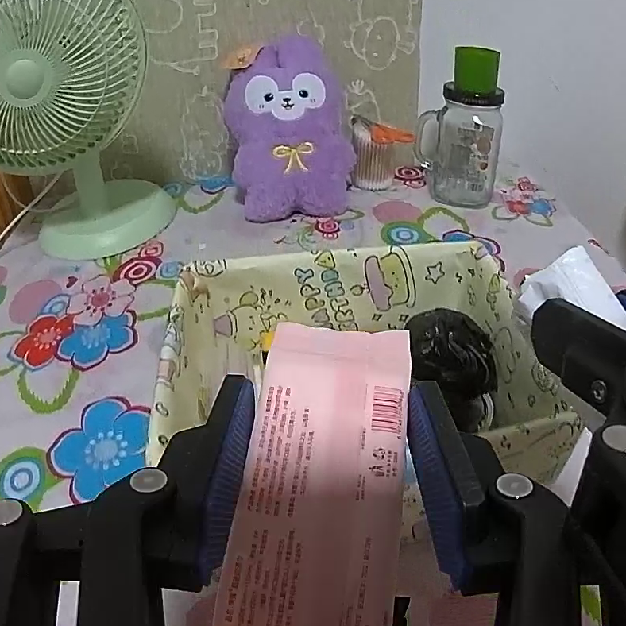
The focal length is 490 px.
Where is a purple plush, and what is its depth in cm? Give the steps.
Pixel: (288, 129)
Edge pixels: (231, 136), (345, 121)
Size in the image = sqrt((345 - 231)**2 + (136 - 121)**2) = 115 px
Actual size ~ 13.1 cm
Distance = focal length * actual size / size in the image = 490 * 13.1 / 115 = 55.8 cm
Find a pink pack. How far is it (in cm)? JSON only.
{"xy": [322, 496], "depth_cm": 10.4}
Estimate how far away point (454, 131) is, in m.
0.531
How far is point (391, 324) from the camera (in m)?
0.329
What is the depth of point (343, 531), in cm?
9.8
